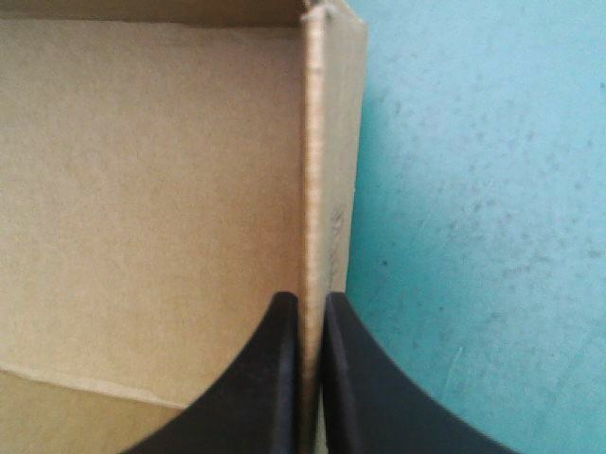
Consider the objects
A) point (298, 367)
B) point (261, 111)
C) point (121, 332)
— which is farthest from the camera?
point (121, 332)

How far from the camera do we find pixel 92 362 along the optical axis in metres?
0.23

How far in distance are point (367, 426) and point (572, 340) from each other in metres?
0.17

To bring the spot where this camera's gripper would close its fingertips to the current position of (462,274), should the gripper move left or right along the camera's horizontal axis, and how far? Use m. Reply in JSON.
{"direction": "right", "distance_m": 0.068}

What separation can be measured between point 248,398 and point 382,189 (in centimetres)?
14.8

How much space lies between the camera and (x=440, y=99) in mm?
205

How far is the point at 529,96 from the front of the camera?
0.649 feet

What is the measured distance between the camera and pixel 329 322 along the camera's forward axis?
10.2cm

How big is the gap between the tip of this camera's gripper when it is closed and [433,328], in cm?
10.3

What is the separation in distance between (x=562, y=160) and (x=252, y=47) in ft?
0.44

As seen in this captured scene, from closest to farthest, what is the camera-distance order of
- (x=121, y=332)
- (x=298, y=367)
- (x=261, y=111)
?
(x=298, y=367) → (x=261, y=111) → (x=121, y=332)

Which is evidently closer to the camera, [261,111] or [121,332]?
[261,111]

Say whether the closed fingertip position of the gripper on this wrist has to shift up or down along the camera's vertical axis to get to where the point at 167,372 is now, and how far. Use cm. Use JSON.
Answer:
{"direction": "down", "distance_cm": 4.7}

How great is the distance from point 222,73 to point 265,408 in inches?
5.74

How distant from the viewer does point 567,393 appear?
0.20 metres

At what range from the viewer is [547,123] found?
19.6 centimetres

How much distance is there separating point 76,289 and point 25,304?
3.1cm

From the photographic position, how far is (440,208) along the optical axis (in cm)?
20.5

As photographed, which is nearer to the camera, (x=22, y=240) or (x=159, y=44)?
(x=159, y=44)

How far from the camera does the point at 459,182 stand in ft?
0.67

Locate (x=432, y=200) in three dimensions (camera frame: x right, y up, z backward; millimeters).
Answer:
(57, 2, -206)

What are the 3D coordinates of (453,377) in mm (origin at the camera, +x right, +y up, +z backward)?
(65, -75, -204)

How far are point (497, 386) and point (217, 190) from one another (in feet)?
0.48

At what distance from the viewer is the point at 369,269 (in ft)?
0.69

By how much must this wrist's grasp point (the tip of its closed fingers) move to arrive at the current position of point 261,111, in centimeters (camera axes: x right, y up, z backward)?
(-1.7, 7.0, -6.5)

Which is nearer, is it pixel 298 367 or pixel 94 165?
pixel 298 367

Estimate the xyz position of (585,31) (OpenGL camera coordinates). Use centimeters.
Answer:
(11.6, 7.1, -19.3)
